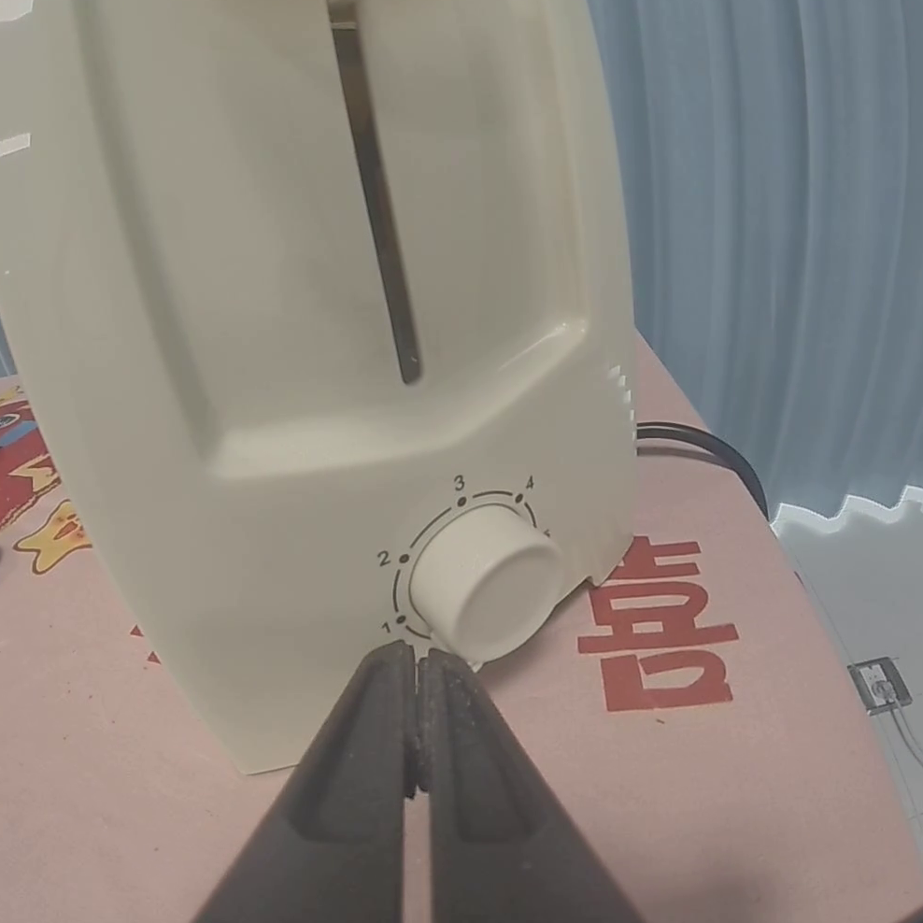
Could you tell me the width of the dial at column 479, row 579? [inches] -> 1.1
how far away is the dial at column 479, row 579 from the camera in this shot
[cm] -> 8.1
